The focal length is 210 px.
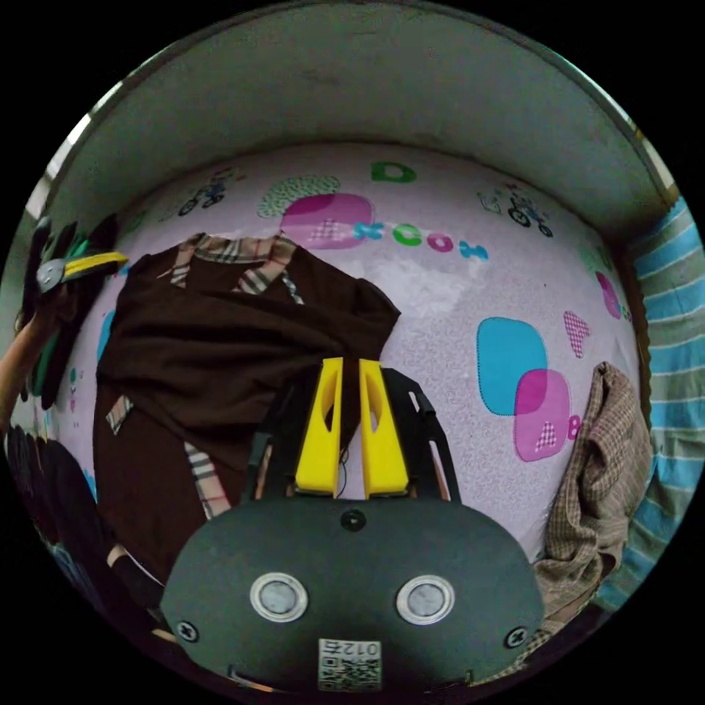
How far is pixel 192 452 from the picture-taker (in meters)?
0.20

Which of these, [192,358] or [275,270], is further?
[275,270]

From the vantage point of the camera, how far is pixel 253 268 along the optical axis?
0.24 metres

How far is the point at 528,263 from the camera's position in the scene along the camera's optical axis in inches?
10.18

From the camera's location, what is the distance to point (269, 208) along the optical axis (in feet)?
0.89

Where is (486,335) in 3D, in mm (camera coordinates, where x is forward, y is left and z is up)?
(229, -169, 29)

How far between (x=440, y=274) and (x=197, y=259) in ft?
1.22

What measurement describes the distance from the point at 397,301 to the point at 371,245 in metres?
0.09

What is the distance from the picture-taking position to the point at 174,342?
0.671 feet

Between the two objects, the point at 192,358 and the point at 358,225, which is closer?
the point at 192,358

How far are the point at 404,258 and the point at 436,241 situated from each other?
0.07 metres

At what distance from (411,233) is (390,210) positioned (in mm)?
56

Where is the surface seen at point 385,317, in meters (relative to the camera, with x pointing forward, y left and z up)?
(0.221, -0.034, 0.045)

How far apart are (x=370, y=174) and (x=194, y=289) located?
0.36 m

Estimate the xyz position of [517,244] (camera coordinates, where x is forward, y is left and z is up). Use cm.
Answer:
(26.6, -29.7, 20.8)

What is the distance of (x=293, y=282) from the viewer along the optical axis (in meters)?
0.24

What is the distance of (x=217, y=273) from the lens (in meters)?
0.24

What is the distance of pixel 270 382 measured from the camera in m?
0.21

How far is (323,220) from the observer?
262 millimetres

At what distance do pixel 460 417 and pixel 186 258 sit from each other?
464 mm
